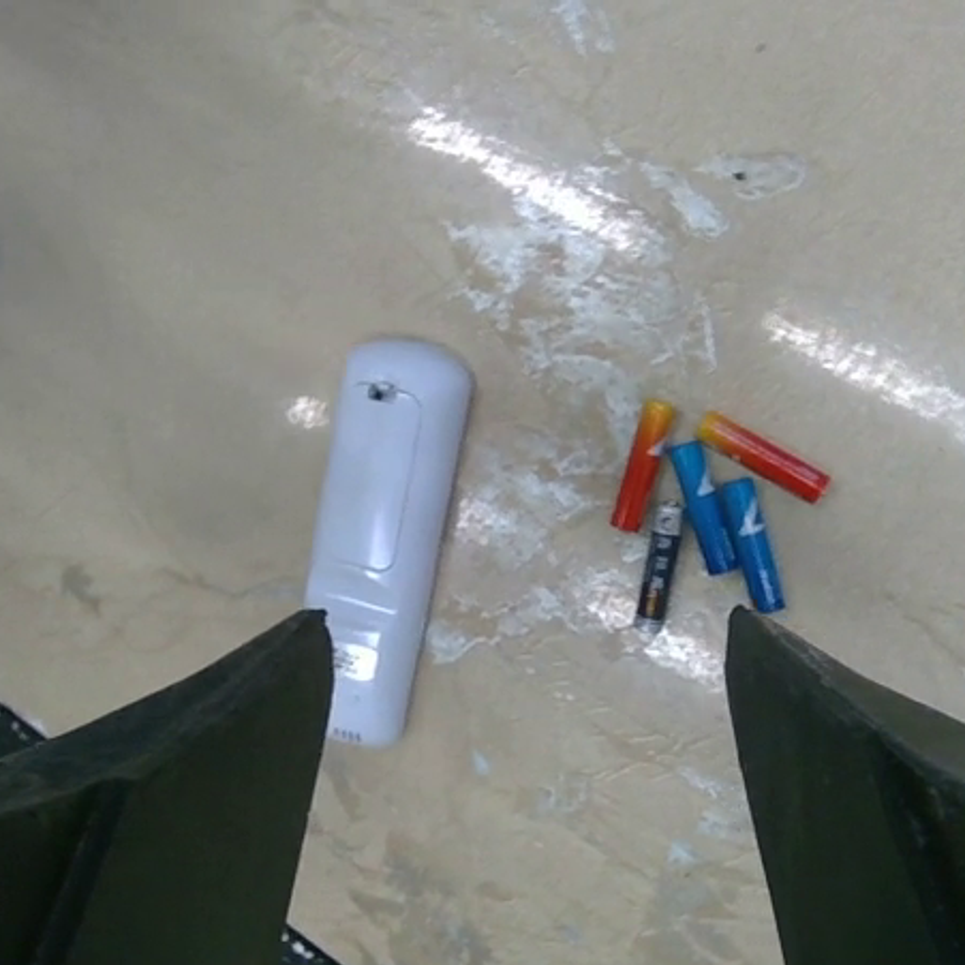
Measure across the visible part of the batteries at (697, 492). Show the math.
Actual span: about 4.3 cm
Opposite edges: (684, 444), (720, 574)
Span in the image = sqrt((720 - 684)^2 + (574 - 444)^2) = 135 px
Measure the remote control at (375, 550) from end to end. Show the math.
Actual span: about 14.0 cm
Opposite edges: (341, 738), (415, 341)
Span in the image = sqrt((415 - 341)^2 + (738 - 341)^2) = 404 px
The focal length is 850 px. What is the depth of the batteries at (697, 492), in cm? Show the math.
Depth = focal length * actual span / span in the image = 850 * 4.3 / 135 = 27.1 cm
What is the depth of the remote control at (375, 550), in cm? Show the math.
Depth = focal length * actual span / span in the image = 850 * 14.0 / 404 = 29.5 cm
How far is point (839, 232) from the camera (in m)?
0.254
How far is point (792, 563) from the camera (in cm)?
26.9
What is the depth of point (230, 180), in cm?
30.8
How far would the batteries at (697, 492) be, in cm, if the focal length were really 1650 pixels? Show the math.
Depth = focal length * actual span / span in the image = 1650 * 4.3 / 135 = 52.6 cm
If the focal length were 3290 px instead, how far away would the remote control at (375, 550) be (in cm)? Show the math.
Depth = focal length * actual span / span in the image = 3290 * 14.0 / 404 = 114.0 cm
